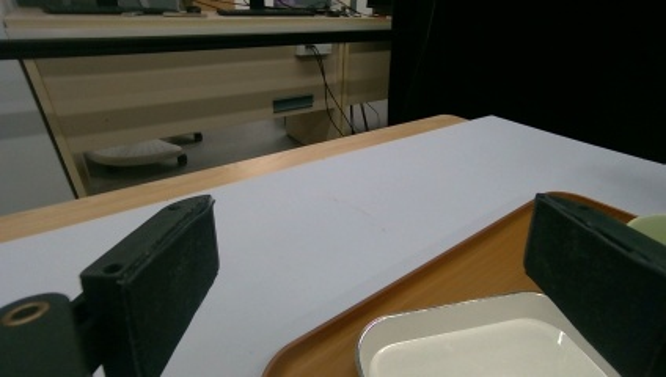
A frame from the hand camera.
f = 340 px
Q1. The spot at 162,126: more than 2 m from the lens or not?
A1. No

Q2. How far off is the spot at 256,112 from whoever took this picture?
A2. ~1.49 m

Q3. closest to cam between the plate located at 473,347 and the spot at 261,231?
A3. The plate located at 473,347

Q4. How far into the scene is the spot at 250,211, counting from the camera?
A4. ~0.35 m

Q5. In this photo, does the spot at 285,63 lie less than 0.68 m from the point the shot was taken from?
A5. No

